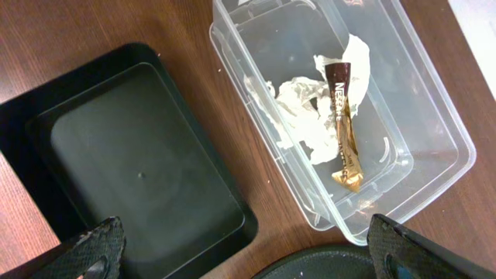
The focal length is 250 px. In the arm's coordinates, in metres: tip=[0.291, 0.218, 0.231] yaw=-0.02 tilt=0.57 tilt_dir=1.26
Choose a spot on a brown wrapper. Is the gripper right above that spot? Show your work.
Brown wrapper: at (349, 177)
Spot straight below the gripper: (214, 181)
Offset right in the image ≈ 0.179 m
Offset up in the image ≈ 0.008 m
Image right, in the arm's axes = (cos(yaw), sin(yaw)) = (cos(-0.02), sin(-0.02)) = (1.000, -0.020)
Image up, in the arm's axes = (-sin(yaw), cos(yaw)) = (0.020, 1.000)
Move = offset right × image right + offset up × image up = 0.179 × (1.000, -0.020) + 0.008 × (0.020, 1.000) = (0.179, 0.004) m
Goal = tip + move = (0.291, 0.218) + (0.179, 0.004) = (0.470, 0.222) m
Length of the move = √(0.179² + 0.004²) = 0.179 m
Lined up (within 0.02 m)? 0.179 ≥ 0.02, so no
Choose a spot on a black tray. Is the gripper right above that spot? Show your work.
Black tray: at (111, 155)
Spot straight below the gripper: (214, 181)
Offset right in the image ≈ -0.128 m
Offset up in the image ≈ 0.032 m
Image right, in the arm's axes = (cos(yaw), sin(yaw)) = (cos(-0.02), sin(-0.02)) = (1.000, -0.020)
Image up, in the arm's axes = (-sin(yaw), cos(yaw)) = (0.020, 1.000)
Move = offset right × image right + offset up × image up = -0.128 × (1.000, -0.020) + 0.032 × (0.020, 1.000) = (-0.127, 0.035) m
Goal = tip + move = (0.291, 0.218) + (-0.127, 0.035) = (0.164, 0.253) m
Length of the move = √((-0.127)² + 0.035²) = 0.132 m
Lined up (within 0.02 m)? 0.132 ≥ 0.02, so no
